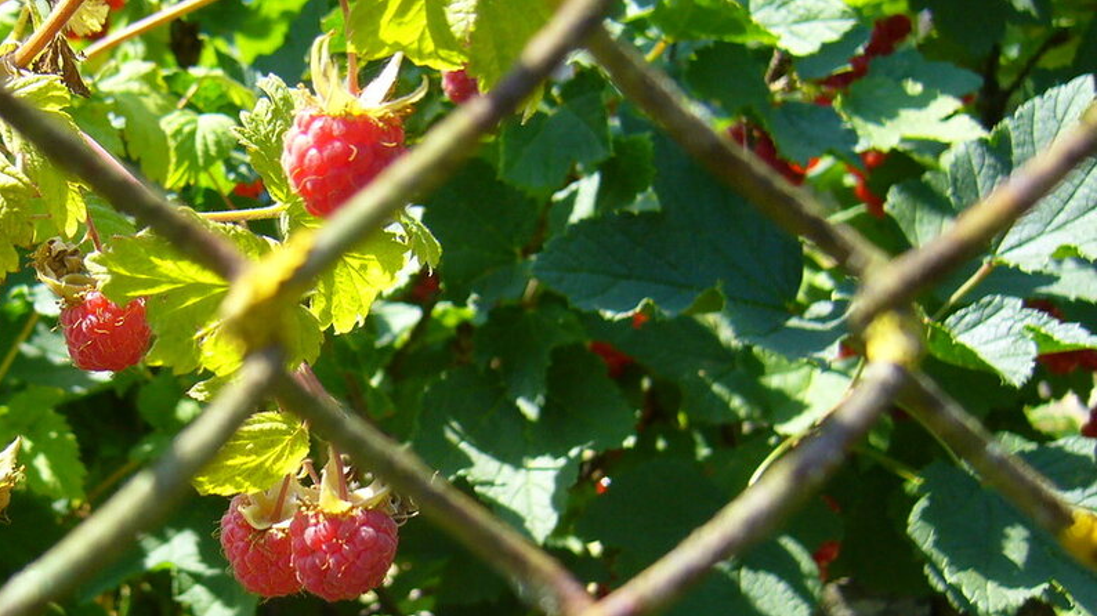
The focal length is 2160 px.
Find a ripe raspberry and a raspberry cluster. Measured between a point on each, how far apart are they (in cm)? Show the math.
Ripe raspberry: at (341, 131), depth: about 32.5 cm
Raspberry cluster: at (311, 537), depth: about 34.6 cm
Difference in the image plane: about 6.3 cm
Depth difference = 34.6 - 32.5 = 2.1 cm
Distance = sqrt(difference in the image plane^2 + depth difference^2) = sqrt(6.3^2 + 2.1^2) = 6.6 cm
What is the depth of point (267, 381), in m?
0.243
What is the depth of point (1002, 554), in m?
0.462
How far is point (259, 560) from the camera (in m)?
0.358
